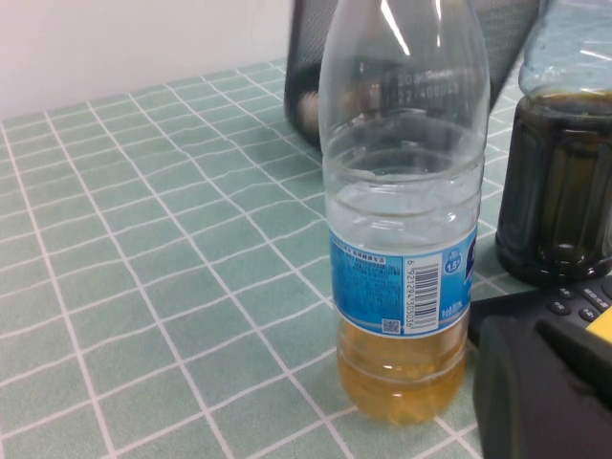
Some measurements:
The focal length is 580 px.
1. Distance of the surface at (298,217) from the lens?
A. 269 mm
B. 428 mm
B.
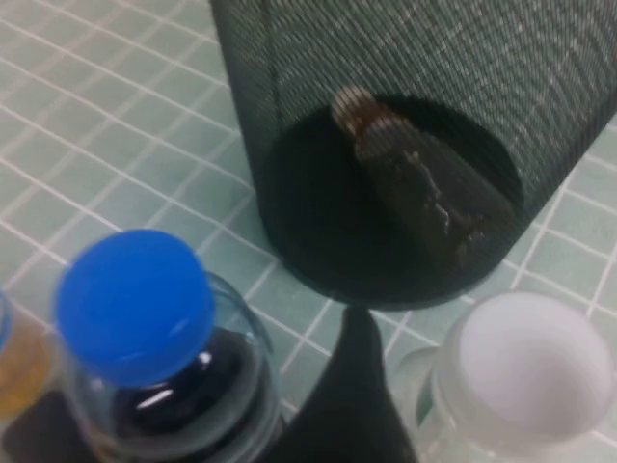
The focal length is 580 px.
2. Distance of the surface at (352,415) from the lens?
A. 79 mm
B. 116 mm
A.
